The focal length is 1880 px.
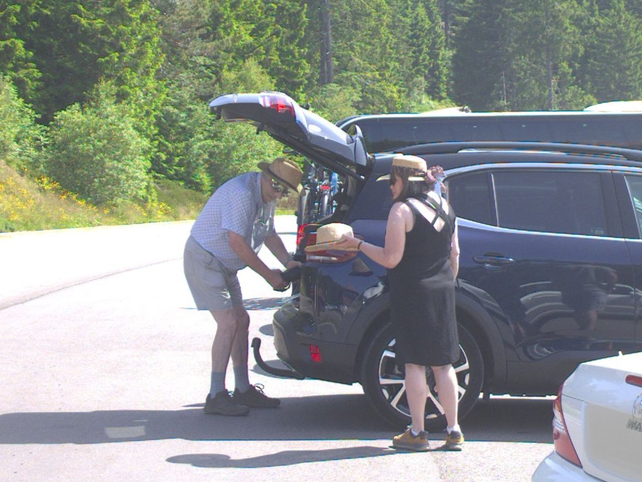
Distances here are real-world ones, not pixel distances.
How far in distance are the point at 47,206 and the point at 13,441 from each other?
173ft

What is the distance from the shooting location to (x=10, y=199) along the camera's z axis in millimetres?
60785

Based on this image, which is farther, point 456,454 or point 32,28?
point 32,28

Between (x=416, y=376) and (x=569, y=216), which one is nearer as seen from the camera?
(x=416, y=376)

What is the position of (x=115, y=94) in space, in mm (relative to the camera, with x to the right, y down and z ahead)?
(-8490, -6005, 77838)

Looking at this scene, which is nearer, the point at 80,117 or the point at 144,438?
the point at 144,438

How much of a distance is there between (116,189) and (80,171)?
2.19 meters

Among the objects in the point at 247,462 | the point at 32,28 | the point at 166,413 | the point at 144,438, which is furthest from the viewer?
the point at 32,28

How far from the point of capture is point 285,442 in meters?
10.5

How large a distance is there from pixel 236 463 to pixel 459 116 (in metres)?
44.1

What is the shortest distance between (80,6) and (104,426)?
231 ft

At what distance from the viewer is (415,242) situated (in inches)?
390

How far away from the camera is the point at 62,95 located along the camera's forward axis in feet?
260

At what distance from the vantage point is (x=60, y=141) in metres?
72.3

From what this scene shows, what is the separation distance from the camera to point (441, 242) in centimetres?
991

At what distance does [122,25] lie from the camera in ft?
261

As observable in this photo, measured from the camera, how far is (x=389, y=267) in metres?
9.91

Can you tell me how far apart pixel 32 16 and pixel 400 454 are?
6901cm

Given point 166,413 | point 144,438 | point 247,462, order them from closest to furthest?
point 247,462
point 144,438
point 166,413

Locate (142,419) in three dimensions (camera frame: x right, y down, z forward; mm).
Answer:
(-1076, 1071, 11383)

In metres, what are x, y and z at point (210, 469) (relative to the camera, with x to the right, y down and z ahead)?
(-0.56, 1.16, 9.64)

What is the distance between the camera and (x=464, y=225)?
9.99 meters

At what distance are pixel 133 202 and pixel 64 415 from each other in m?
63.2
